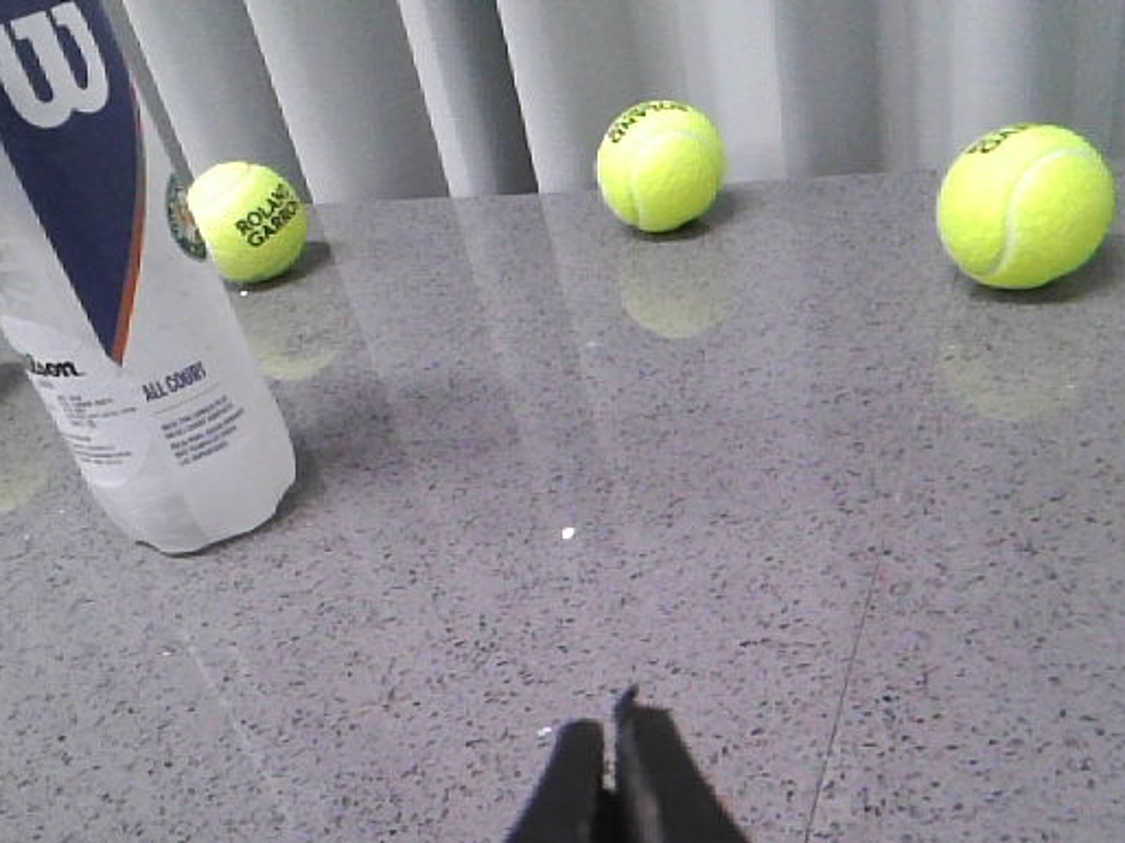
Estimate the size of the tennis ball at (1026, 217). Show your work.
Real size ≈ 6.3 cm
Edges: (1026, 125), (1026, 287)
Size in pixels = 287 − 125 = 162 px
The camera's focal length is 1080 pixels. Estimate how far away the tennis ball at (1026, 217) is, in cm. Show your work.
Depth = focal length × real size / size in pixels = 1080 × 6.3 / 162 = 42.0 cm
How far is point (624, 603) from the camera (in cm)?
34.4
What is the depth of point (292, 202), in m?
0.625
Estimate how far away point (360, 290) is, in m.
0.605
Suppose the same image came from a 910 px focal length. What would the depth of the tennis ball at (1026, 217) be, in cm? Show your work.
Depth = focal length × real size / size in pixels = 910 × 6.3 / 162 = 35.4 cm
